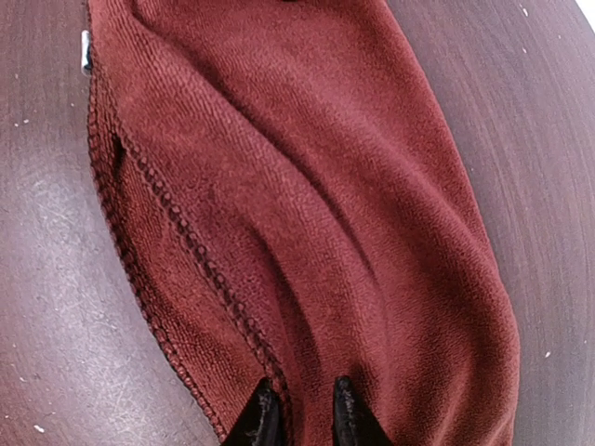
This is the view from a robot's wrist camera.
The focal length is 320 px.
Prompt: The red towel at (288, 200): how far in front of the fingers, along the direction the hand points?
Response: About 1.2 in

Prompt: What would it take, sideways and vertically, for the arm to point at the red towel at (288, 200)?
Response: 0.2 in left, 2.1 in up

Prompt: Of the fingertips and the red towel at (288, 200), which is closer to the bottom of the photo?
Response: The fingertips

